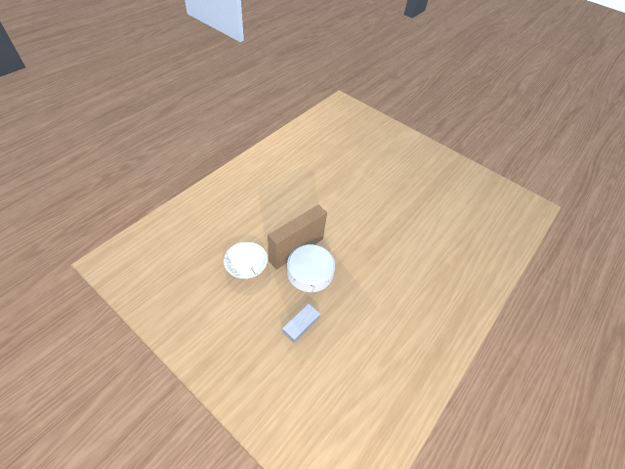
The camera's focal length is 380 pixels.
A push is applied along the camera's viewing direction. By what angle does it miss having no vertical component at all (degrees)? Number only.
53
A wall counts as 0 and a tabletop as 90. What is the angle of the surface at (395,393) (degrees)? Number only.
90
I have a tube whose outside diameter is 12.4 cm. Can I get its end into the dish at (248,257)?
No.
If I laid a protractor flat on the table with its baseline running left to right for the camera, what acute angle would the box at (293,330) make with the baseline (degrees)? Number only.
47
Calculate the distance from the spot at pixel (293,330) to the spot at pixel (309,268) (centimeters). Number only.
11.2
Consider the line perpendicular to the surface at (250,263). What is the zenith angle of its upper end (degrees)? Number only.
0
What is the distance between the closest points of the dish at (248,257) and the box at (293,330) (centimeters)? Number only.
10.2
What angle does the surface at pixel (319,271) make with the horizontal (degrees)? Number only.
0
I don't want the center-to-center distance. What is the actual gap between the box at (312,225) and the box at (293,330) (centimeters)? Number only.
9.4
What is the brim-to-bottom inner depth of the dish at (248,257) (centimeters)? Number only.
1.1
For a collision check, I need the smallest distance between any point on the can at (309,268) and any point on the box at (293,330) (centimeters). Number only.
2.7
